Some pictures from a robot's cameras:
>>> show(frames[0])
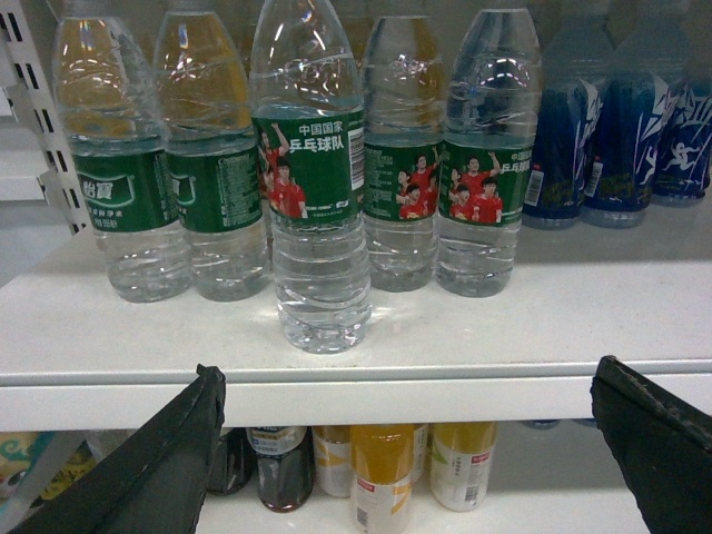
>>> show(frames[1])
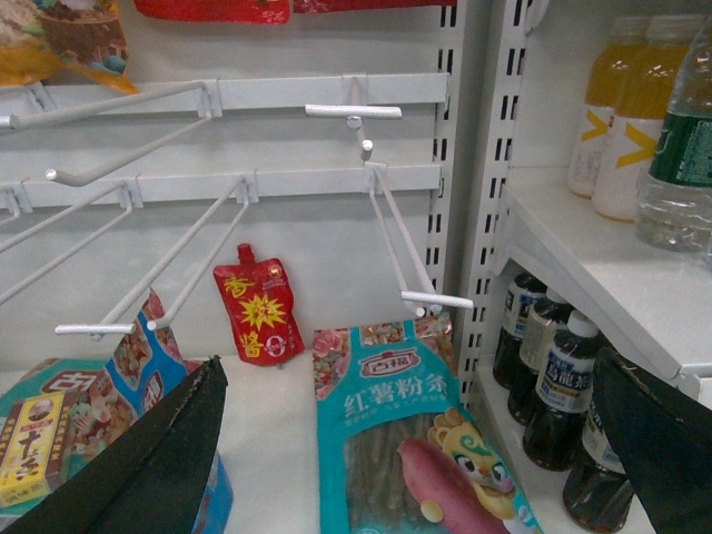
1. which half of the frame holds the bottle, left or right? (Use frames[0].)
left
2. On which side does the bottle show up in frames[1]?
right
